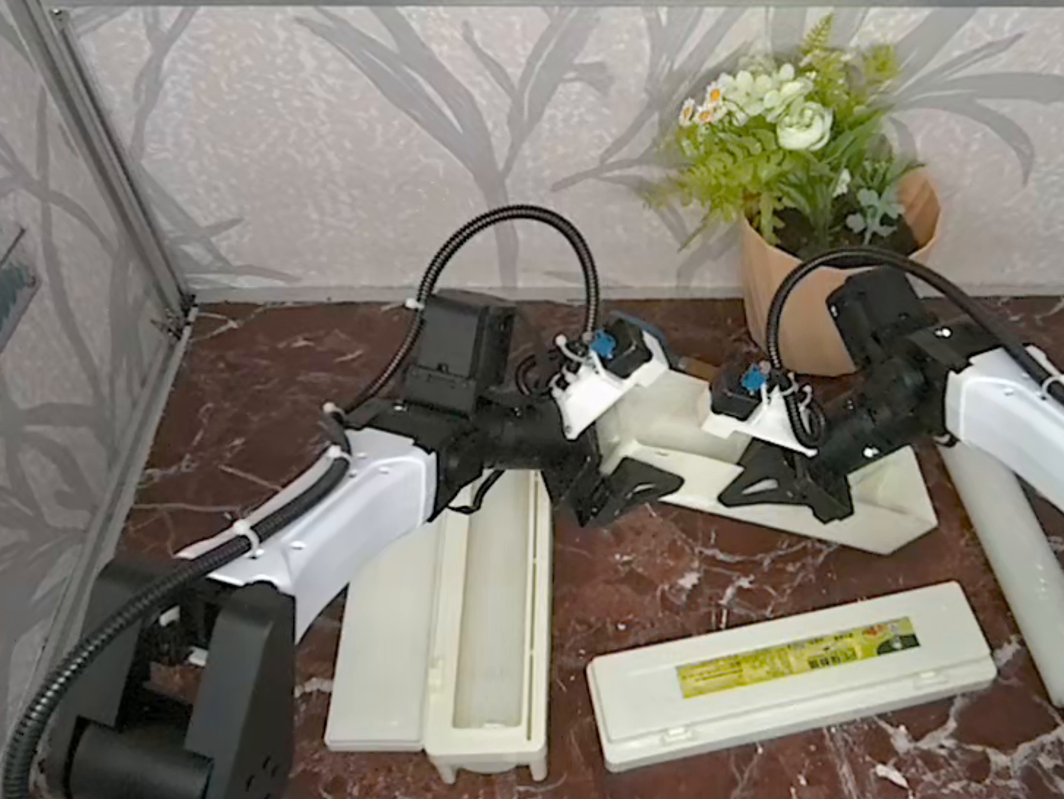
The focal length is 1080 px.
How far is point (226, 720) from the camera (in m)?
0.483
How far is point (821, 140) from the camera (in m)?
0.938
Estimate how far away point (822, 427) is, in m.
0.817
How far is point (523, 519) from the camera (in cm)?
95.5
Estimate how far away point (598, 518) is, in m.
0.806
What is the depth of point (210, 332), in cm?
120.4
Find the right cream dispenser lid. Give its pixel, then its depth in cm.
(837, 663), 91.5 cm
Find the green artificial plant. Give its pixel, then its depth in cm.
(812, 142), 93.8 cm
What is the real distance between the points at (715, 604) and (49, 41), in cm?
79.4
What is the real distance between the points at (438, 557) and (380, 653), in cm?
9.8
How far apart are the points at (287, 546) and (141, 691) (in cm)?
9.4
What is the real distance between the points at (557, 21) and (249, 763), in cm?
74.0
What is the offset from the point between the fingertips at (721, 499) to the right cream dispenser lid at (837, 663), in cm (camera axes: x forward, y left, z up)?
2.5, -10.0, -14.2
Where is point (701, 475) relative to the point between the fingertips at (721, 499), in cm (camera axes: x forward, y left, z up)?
-3.2, 1.9, 2.2
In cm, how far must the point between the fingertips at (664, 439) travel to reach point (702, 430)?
8.4
